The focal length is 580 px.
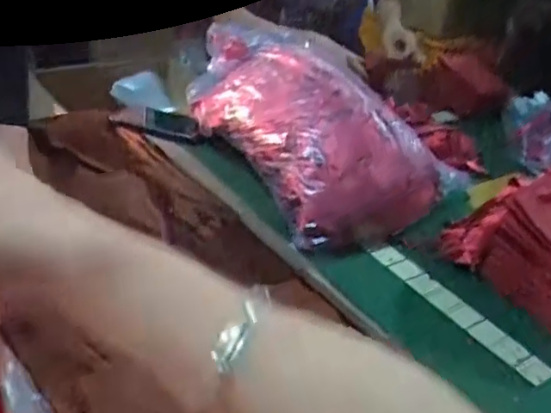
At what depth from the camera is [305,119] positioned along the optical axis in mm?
751

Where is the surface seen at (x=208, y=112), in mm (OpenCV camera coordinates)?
(-105, -148, 912)

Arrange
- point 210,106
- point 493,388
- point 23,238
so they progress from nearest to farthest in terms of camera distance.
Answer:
point 23,238
point 493,388
point 210,106

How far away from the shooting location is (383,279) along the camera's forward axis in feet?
2.354

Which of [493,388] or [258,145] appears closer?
[493,388]

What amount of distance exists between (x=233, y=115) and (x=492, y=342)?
450mm

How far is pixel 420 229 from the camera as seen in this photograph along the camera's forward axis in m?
0.845

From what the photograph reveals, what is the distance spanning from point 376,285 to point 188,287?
526 millimetres

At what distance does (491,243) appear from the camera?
28.29 inches

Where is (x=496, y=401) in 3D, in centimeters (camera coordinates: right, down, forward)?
(23.4, 20.7, 61.6)

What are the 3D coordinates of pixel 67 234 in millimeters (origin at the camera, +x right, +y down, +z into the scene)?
(-79, 11, 220)

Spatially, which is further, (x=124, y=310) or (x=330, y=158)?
(x=330, y=158)

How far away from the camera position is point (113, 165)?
0.843 m

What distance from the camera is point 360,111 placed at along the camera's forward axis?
2.488ft

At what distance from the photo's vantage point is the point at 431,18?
1.862 metres

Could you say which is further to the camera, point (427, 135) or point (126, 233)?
point (427, 135)

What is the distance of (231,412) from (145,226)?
495 mm

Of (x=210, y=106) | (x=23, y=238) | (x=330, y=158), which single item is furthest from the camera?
(x=210, y=106)

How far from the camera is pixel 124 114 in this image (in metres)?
1.505

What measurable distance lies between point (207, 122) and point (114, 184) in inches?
7.01

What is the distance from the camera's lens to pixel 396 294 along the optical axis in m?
0.703

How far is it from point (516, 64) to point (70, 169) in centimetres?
114.3

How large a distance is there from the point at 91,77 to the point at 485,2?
1143 millimetres
